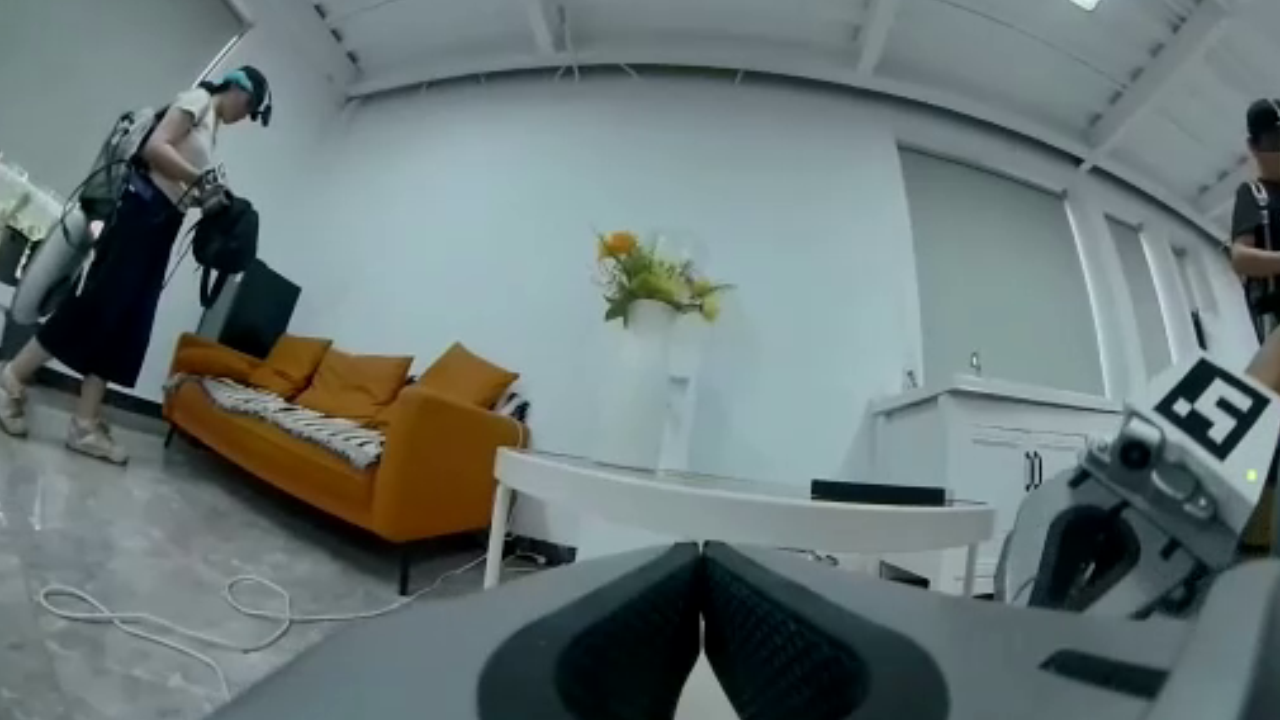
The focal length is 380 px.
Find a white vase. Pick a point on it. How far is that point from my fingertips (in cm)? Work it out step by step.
Where the fingertips would meet: pixel (722, 527), depth ~ 11.0 cm
White vase: pixel (642, 348), depth ~ 53.8 cm
Ahead = object depth - fingertip depth = 53.8 - 11.0 = 42.8 cm
Right of the fingertips ~ -8.3 cm
Down from the fingertips ~ -5.8 cm
Total distance = sqrt(ahead**2 + right**2 + down**2) = sqrt(42.8**2 + (-8.3)**2 + (-5.8)**2) = 44.0 cm
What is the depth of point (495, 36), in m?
2.009
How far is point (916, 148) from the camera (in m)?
2.099
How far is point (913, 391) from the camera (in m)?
1.207
